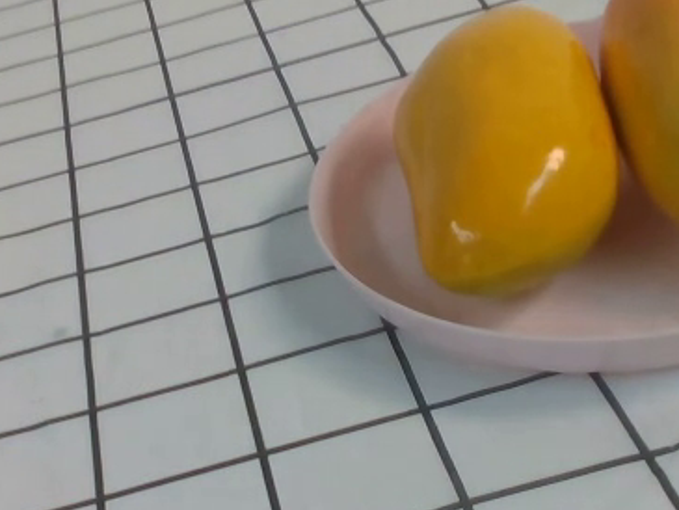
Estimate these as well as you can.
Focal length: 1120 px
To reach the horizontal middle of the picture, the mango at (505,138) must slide left.
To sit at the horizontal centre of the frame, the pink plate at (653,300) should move left.
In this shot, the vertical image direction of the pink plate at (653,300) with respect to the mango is down.
